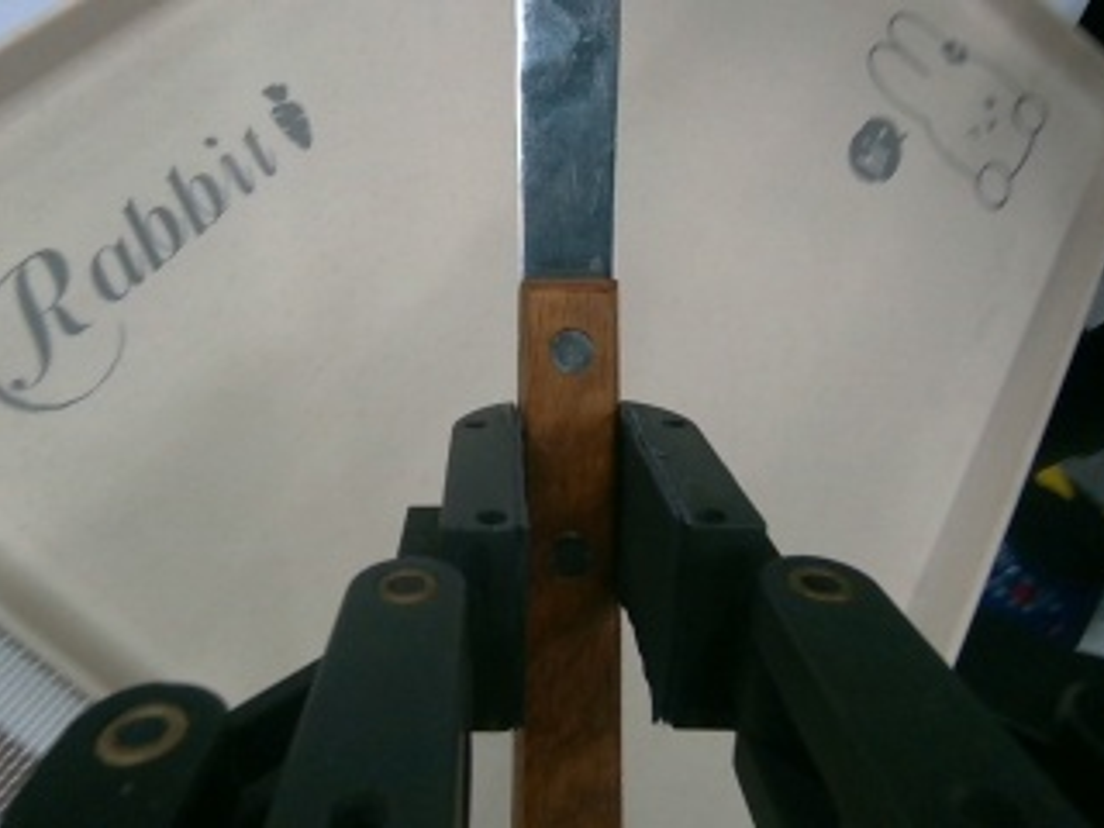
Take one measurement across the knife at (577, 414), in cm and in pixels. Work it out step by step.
Physical size ≈ 1.1 cm
Edges: (522, 414), (615, 414)
Size in the image = 615 - 522 = 93 px
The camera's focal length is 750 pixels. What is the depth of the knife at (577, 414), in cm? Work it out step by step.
Distance = focal length * physical size / size in the image = 750 * 1.1 / 93 = 8.9 cm
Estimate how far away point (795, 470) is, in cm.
20.7
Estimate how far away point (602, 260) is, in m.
0.092
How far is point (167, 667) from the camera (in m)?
0.149
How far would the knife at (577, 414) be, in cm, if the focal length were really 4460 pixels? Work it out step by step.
Distance = focal length * physical size / size in the image = 4460 * 1.1 / 93 = 52.8 cm
